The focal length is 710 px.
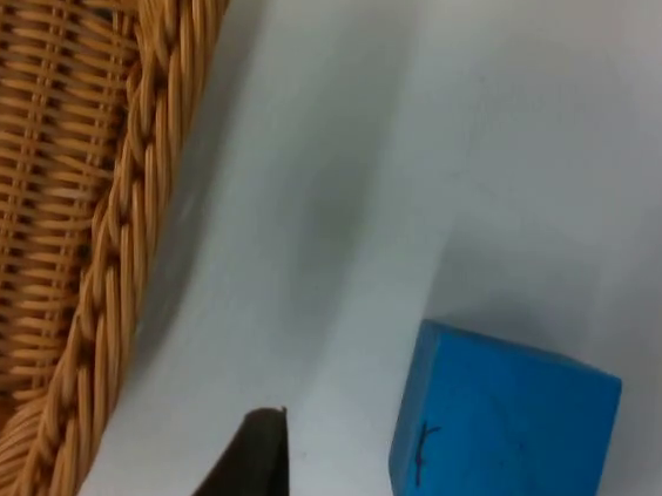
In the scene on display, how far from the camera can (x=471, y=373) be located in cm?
18.8

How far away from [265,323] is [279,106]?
0.07 metres

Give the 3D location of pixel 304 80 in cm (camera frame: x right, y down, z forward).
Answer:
(-0.9, -5.6, 24.1)

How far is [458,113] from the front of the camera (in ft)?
0.78

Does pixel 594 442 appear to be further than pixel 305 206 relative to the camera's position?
No

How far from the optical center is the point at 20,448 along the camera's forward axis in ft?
0.64

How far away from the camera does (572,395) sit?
0.19 metres

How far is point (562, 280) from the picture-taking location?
0.771ft

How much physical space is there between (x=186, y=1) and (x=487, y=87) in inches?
4.19

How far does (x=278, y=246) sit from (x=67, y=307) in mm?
71

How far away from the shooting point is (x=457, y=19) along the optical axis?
23.9 centimetres

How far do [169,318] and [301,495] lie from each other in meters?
0.07

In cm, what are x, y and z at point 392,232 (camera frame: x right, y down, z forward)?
(2.0, -0.5, 23.8)

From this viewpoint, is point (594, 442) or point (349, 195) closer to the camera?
point (594, 442)

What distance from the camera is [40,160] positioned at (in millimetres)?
231

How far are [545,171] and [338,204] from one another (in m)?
0.07

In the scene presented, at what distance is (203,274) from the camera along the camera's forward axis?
241 millimetres

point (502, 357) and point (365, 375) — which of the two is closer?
point (502, 357)

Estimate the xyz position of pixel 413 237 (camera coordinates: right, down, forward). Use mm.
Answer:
(27, -3, 238)

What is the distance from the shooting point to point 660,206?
234mm
